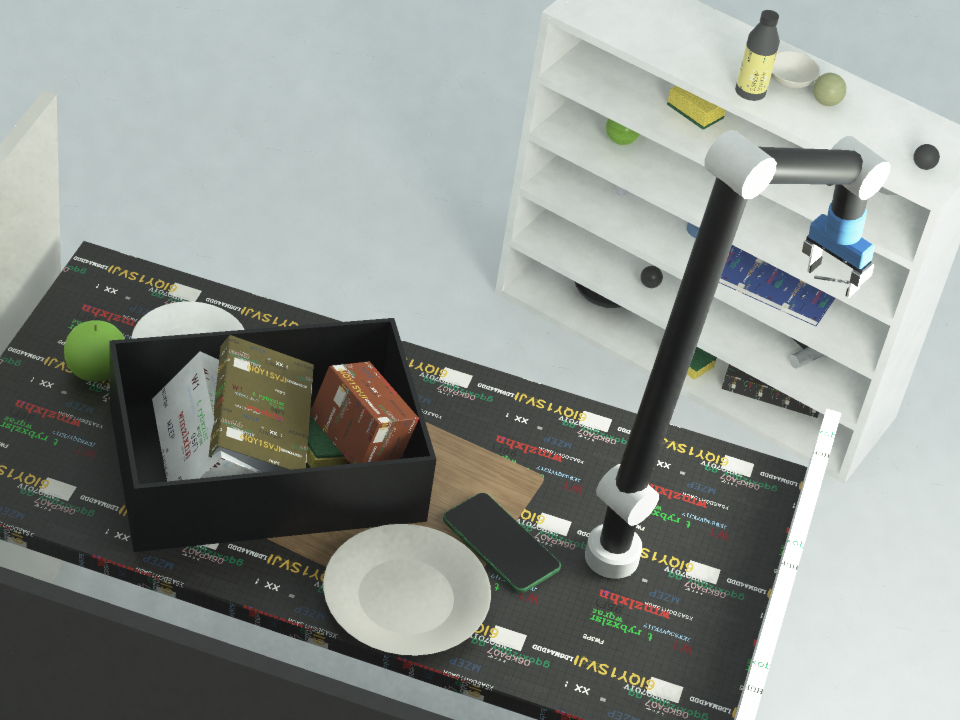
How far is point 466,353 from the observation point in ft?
13.438

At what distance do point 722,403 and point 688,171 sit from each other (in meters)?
0.457

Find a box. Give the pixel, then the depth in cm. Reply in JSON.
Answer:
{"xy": [363, 414], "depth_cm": 272.0}

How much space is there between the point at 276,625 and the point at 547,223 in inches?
65.34

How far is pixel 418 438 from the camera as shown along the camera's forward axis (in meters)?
2.774

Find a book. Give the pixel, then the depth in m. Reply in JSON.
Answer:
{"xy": [261, 406], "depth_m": 2.735}

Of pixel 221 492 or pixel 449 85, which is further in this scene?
pixel 449 85

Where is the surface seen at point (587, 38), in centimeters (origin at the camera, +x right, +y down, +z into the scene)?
(18.7, -55.9, 373.2)

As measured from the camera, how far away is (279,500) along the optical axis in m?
2.698

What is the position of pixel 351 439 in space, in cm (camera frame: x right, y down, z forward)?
(-16.4, 10.2, 274.3)

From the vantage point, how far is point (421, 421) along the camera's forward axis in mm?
2757

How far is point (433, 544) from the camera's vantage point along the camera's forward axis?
275.2 cm

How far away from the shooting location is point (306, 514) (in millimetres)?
2729

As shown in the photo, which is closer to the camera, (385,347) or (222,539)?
(222,539)

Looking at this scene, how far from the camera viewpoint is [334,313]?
413.1 cm

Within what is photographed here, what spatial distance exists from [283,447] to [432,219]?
169.9cm

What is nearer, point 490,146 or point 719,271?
point 719,271

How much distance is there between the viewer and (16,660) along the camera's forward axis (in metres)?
2.329

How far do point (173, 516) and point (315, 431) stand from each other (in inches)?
8.87
